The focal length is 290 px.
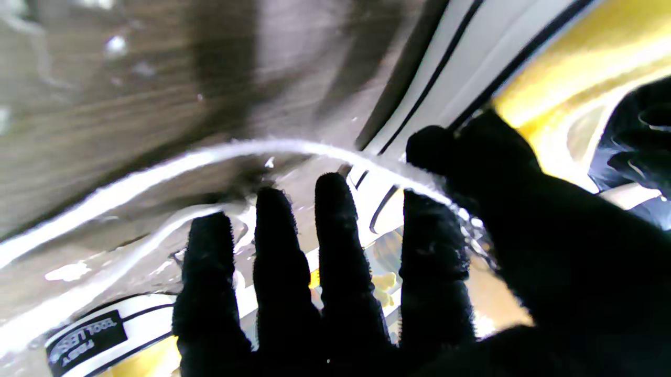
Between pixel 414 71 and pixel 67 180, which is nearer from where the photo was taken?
pixel 67 180

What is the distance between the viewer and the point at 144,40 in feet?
0.175

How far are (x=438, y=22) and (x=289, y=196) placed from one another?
11.9 centimetres

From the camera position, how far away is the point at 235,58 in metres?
0.069

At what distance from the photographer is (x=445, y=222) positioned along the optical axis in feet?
0.330

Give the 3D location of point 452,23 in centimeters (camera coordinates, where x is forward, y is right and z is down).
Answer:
(9.4, 3.9, -5.6)

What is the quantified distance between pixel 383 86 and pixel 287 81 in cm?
5.3

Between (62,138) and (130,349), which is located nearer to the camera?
(62,138)

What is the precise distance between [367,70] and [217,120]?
0.057 m

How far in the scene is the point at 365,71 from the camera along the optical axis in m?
0.107

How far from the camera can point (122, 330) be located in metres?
0.166

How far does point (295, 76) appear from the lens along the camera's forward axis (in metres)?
0.087

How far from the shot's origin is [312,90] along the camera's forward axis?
9.8 cm

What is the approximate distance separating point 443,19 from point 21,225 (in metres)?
0.139

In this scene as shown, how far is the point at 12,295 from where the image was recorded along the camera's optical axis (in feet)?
0.326

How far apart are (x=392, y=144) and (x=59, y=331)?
0.708 feet

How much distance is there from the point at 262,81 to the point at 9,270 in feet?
0.320

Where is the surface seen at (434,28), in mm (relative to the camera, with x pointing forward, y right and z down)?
(107, 38, -62)

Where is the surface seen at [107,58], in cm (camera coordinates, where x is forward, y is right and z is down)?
(5.2, -4.2, -2.5)

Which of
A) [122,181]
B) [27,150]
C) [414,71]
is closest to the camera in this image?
[27,150]

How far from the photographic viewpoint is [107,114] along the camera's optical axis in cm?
6.2

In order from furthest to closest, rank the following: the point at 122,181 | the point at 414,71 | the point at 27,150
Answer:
1. the point at 414,71
2. the point at 122,181
3. the point at 27,150

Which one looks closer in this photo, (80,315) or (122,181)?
(122,181)
